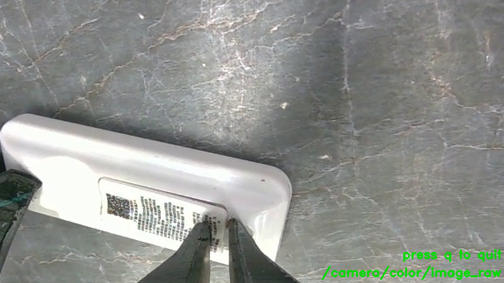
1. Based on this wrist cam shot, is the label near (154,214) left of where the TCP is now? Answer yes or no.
yes
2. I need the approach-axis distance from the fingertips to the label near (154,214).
1.0 cm
